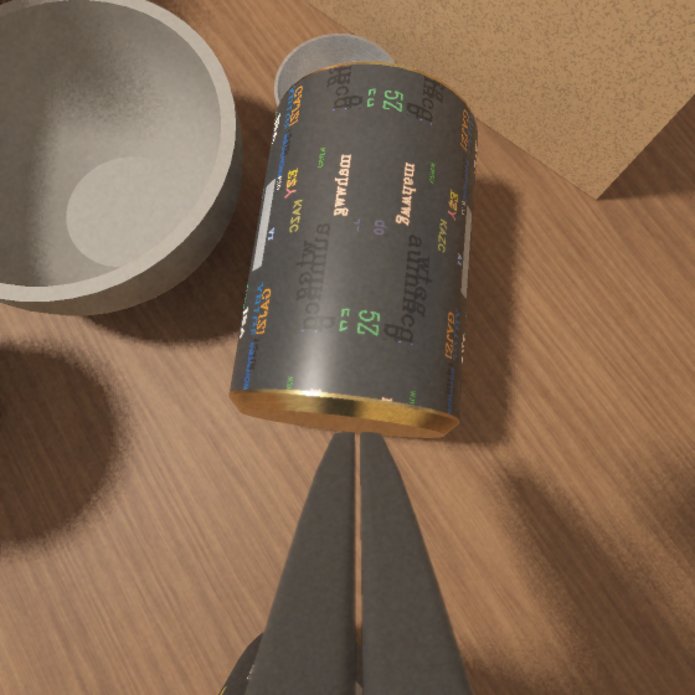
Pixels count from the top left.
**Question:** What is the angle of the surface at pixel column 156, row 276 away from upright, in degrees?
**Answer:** 3

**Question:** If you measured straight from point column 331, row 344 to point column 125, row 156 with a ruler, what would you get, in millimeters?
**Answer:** 155

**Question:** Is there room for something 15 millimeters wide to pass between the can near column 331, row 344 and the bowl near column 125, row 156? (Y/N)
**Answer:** N.

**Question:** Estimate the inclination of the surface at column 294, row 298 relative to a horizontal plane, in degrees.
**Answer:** 26

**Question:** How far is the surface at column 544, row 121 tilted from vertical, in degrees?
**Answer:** 0

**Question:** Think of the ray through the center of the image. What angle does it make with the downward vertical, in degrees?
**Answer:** 13

